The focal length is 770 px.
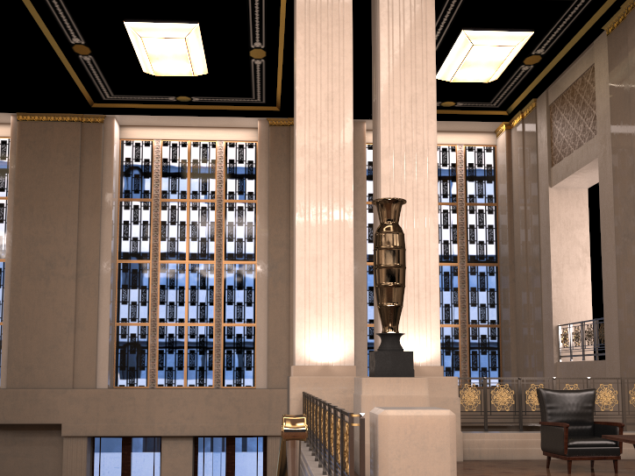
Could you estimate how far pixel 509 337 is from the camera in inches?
635

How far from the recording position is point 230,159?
16965 millimetres

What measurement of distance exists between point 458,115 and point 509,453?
9.28m

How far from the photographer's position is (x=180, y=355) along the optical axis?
53.0 feet

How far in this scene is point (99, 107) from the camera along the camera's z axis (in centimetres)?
1608

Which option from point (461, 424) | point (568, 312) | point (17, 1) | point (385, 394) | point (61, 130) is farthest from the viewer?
point (61, 130)

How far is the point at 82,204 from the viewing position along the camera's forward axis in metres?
15.9

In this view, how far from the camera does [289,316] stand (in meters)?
15.8

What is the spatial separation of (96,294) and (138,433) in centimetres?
297

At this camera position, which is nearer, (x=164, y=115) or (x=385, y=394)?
(x=385, y=394)

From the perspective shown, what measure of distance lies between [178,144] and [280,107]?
98.1 inches

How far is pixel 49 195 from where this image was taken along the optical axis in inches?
626

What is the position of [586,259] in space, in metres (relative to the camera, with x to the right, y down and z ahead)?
(4.99, 0.42, 14.43)

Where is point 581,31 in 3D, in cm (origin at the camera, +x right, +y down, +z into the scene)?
(425, -330, 1282)

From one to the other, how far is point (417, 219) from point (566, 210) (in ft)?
20.3

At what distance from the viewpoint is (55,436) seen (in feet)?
50.4

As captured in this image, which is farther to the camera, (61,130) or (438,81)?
(61,130)

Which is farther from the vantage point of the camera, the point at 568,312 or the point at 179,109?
the point at 179,109

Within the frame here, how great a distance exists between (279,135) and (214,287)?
11.5 ft

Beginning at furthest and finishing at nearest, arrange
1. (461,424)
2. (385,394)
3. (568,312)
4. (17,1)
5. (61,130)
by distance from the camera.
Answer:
(61,130), (568,312), (17,1), (461,424), (385,394)

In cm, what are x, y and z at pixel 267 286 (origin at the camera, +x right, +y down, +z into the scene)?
(-103, 100, 1595)

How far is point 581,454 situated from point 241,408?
339 inches

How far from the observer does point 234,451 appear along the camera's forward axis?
605 inches
